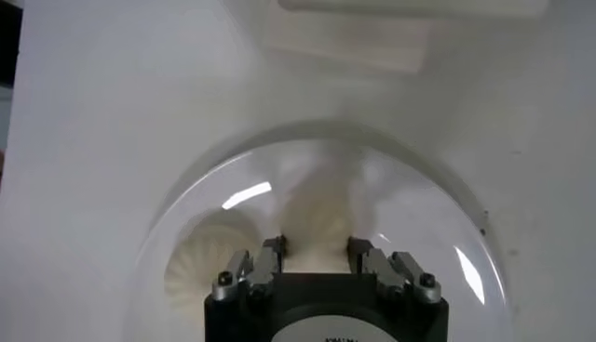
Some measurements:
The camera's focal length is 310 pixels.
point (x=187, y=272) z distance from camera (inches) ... 9.3
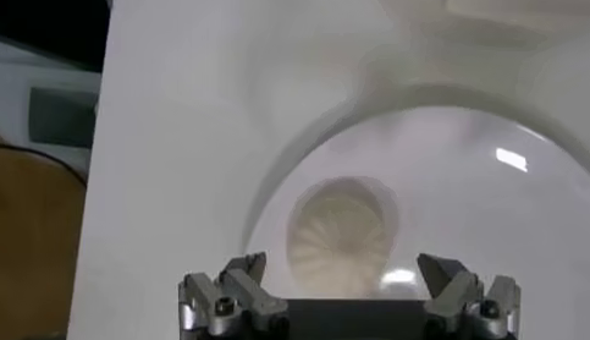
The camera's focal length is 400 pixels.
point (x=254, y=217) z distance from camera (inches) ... 13.5
